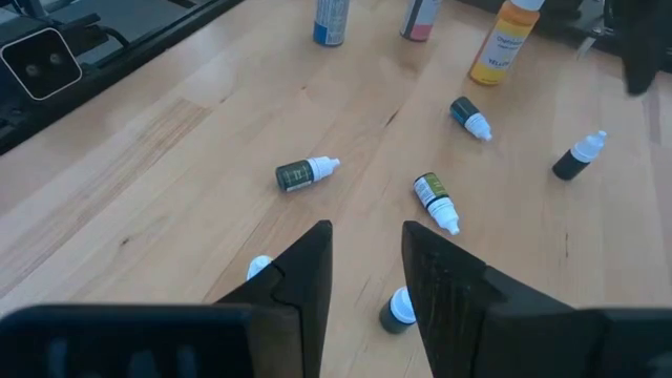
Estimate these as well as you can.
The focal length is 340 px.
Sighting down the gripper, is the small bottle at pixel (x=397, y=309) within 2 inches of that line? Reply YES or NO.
NO
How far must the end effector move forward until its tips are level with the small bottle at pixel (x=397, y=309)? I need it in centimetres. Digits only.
5.2
